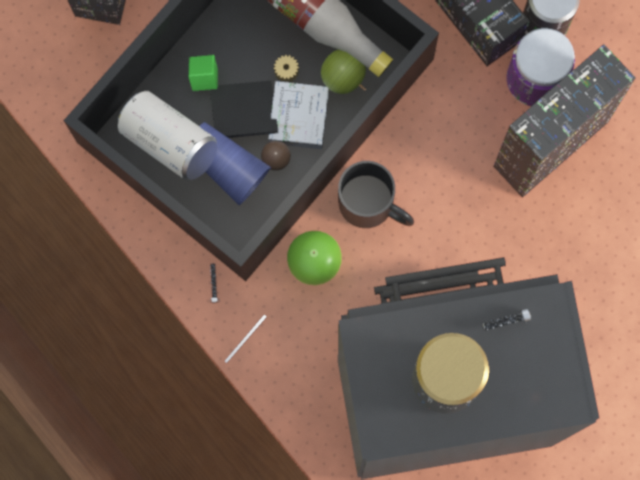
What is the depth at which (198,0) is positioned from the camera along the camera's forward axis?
89.84 inches

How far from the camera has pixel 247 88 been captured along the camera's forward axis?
7.562 ft

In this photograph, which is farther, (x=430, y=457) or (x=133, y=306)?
(x=133, y=306)

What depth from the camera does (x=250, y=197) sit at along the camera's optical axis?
2.29m

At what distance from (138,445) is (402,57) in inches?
38.05

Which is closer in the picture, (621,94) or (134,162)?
(621,94)

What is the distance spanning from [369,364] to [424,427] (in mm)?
91

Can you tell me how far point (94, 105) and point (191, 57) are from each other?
0.16m

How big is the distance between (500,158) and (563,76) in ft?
0.44

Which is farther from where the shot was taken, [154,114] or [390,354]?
[154,114]

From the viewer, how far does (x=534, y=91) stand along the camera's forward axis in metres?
2.24

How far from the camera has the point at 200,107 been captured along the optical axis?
7.588 ft

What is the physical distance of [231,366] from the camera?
2.25 meters

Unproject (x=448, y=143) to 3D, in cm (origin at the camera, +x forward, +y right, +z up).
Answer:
(230.3, 17.4, 13.1)

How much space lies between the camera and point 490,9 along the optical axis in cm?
224.2

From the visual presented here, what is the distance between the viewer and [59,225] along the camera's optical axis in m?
3.02

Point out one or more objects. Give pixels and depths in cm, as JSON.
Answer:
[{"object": "tile", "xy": [243, 109], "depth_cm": 228.6}, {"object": "box", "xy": [563, 120], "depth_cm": 208.3}]

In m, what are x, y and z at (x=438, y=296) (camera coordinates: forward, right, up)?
(1.879, 0.131, -0.062)
